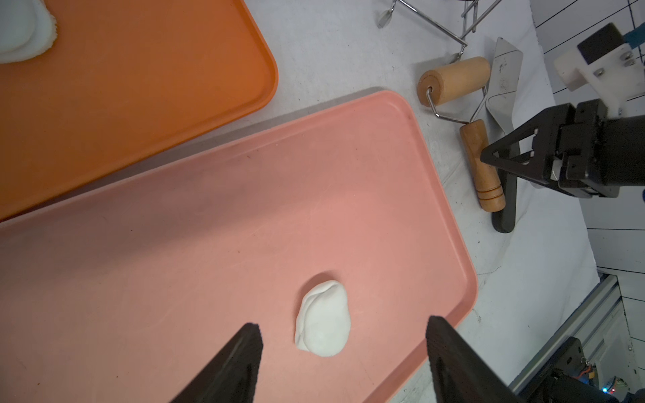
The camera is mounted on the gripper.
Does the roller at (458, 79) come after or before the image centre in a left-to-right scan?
After.
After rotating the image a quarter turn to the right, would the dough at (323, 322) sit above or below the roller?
Above.
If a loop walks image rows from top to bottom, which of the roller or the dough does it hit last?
The dough.
